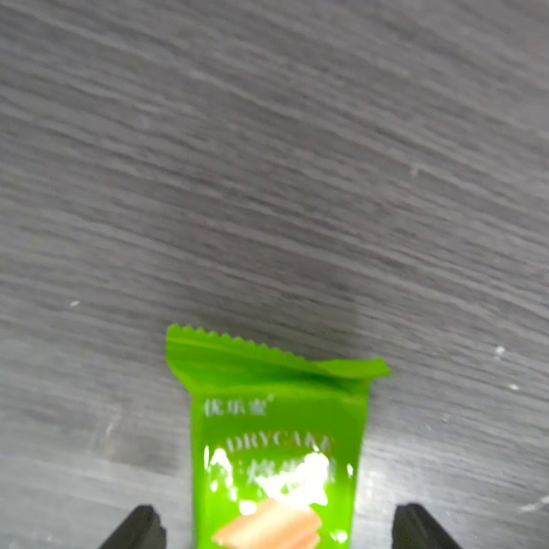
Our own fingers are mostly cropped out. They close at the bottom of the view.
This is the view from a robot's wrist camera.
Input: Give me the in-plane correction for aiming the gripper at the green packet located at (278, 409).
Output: Needs 0.1 inches to the right and 1.2 inches up to point at the green packet.
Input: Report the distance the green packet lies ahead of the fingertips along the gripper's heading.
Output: Estimated 0.3 inches.
